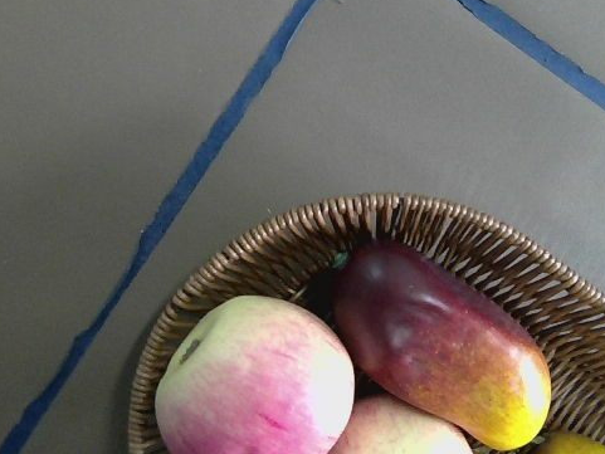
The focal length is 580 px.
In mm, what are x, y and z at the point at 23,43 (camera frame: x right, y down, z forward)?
(-138, -91, 295)

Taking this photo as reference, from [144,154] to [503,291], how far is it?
0.636ft

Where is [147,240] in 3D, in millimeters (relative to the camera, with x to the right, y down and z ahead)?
(-79, 7, 306)

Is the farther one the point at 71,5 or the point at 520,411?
the point at 71,5

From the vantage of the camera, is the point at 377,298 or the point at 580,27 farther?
the point at 580,27

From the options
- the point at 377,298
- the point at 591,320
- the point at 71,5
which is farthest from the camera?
the point at 71,5

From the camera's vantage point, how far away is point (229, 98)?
29.4cm

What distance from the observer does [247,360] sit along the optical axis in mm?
230

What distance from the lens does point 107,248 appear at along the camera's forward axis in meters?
0.308

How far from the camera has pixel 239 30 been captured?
0.289 metres

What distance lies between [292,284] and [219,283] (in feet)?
0.129

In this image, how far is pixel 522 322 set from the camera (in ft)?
0.955

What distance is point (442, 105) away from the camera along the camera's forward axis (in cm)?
29.0

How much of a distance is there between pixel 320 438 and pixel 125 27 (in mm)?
214

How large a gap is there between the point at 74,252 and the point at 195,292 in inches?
3.33

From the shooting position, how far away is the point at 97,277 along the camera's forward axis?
311 mm

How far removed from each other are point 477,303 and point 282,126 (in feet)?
0.422

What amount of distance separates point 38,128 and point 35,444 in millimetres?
169

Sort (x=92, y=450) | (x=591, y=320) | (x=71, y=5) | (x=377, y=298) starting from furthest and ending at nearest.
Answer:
(x=92, y=450)
(x=71, y=5)
(x=591, y=320)
(x=377, y=298)

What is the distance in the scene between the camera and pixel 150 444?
277 millimetres

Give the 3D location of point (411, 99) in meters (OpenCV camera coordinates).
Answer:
(0.055, -0.064, 0.290)

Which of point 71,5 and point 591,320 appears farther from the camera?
point 71,5

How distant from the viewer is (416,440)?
0.249m
